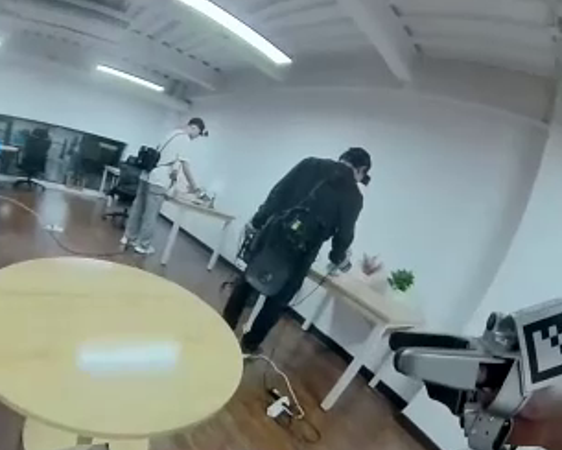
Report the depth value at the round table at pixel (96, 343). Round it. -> About 0.4 metres
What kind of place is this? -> An indoor office or lab room
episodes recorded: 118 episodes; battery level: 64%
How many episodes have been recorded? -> 118 episodes have been recorded.
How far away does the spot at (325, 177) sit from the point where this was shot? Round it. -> About 1.7 metres
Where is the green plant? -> The green plant is on the long table against the wall.
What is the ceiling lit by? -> It is lit by long, bright strip lights.
